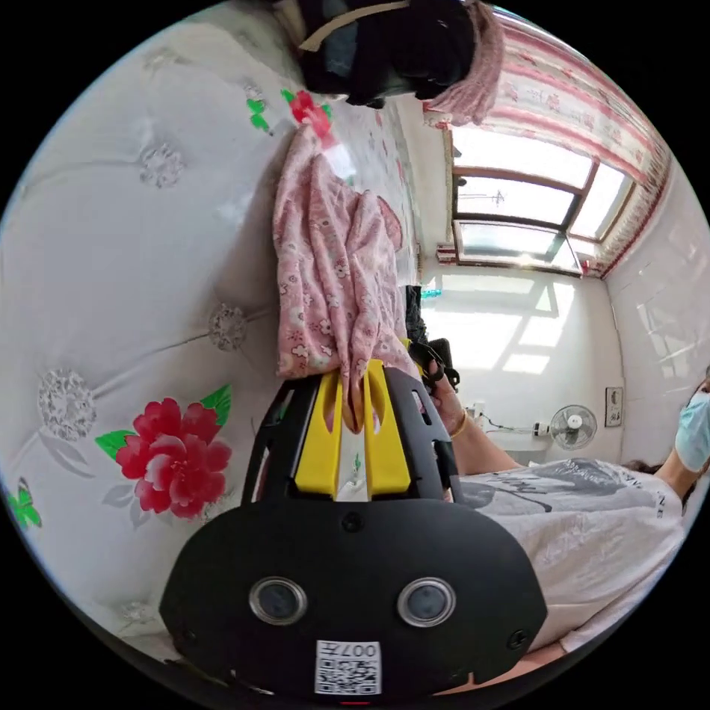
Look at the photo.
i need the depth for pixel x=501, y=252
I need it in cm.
187.8
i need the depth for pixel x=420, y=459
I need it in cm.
6.6
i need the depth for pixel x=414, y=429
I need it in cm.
7.8
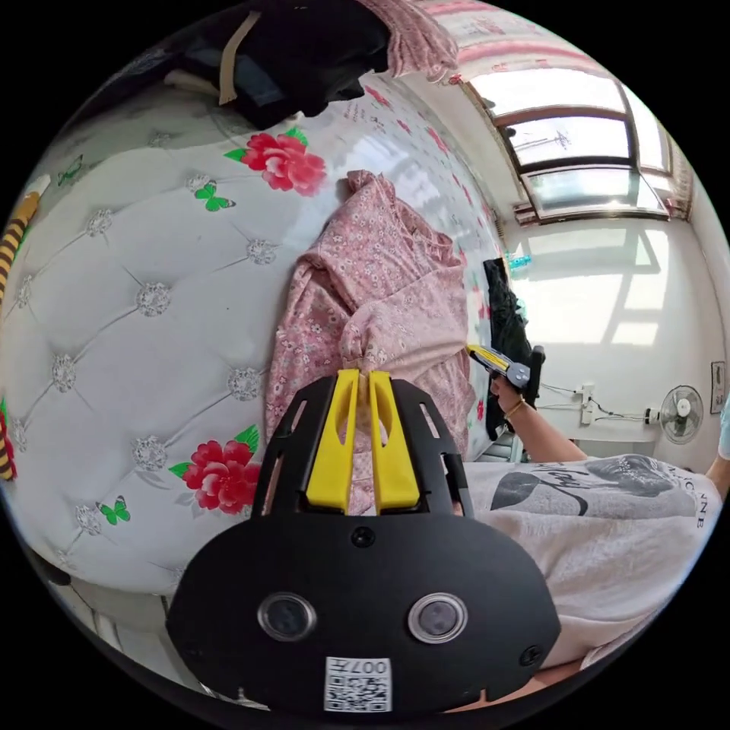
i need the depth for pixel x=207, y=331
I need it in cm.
15.5
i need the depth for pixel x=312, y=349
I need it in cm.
22.6
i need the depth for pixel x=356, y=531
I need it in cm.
4.8
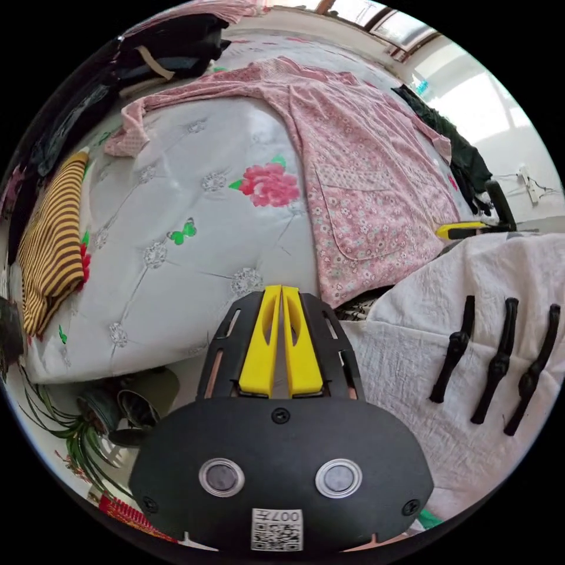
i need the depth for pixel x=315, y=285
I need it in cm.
19.2
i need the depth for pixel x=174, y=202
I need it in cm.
16.2
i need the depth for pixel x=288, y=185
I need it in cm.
19.4
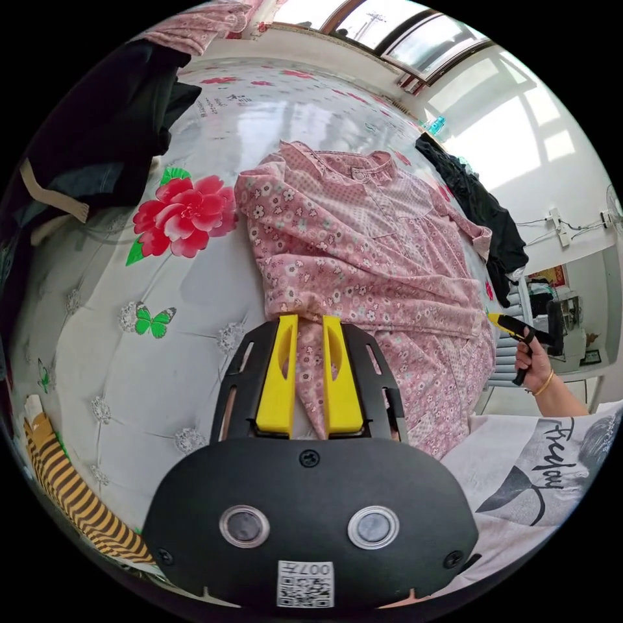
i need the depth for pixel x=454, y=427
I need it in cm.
23.8
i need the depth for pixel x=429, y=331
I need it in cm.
24.4
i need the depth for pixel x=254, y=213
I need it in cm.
16.6
